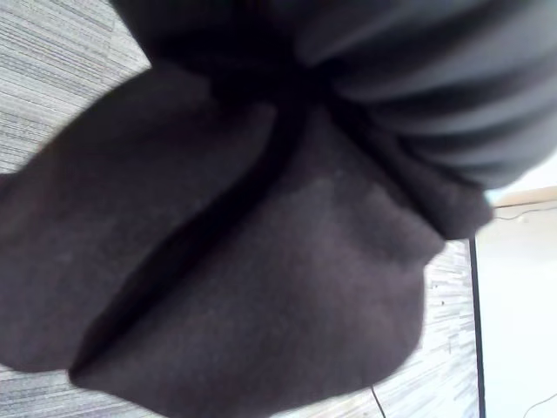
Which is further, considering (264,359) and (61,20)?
(61,20)

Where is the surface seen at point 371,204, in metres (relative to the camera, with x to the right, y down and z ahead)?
(0.020, -0.003, 0.063)

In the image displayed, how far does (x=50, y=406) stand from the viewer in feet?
1.292

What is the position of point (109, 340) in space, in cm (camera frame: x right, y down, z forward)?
(-4.1, 2.9, 6.2)

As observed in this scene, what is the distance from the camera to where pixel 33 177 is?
0.055m

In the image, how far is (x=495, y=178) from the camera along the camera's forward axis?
0.209 feet

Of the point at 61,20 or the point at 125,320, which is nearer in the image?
the point at 125,320

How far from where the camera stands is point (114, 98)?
0.185ft

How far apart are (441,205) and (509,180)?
0.018m

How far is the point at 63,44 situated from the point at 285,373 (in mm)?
625

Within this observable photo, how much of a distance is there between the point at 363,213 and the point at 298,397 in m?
0.049

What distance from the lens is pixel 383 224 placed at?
0.064m

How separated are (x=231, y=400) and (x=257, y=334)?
0.018 meters

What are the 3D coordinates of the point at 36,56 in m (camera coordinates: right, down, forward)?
(-0.400, -0.259, 0.417)

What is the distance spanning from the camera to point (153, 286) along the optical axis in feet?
0.201

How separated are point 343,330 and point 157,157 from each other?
0.060m

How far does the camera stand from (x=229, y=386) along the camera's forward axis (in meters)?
0.064

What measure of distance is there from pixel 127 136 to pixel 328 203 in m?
0.047

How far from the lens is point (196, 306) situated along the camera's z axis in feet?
0.200

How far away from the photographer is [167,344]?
0.201 feet

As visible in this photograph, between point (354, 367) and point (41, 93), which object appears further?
point (41, 93)
